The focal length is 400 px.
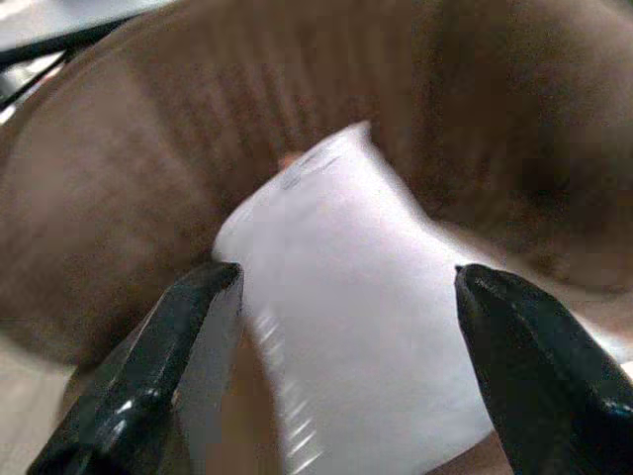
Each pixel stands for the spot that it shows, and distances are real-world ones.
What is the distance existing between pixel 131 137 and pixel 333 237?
0.326 meters

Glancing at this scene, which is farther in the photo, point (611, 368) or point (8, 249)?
point (8, 249)

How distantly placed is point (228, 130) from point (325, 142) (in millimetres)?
156

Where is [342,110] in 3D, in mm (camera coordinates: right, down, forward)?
(30, -170, 538)

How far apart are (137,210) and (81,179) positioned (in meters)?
0.078

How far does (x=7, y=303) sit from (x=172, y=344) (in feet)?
1.660

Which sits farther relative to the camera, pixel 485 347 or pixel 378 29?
pixel 378 29

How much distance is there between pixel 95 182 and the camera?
0.518 m

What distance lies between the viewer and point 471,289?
9.6 cm

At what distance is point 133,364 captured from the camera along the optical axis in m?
0.061

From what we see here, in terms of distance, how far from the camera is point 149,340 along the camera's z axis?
0.065 m

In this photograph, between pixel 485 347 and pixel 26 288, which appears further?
pixel 26 288

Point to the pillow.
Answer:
(365, 307)

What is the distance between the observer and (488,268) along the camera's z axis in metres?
0.095

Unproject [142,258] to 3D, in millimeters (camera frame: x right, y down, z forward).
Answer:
(-252, 32, 566)

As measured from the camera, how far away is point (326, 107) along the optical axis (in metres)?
0.540

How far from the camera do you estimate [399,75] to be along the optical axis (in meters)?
0.501

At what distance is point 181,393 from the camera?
61 mm
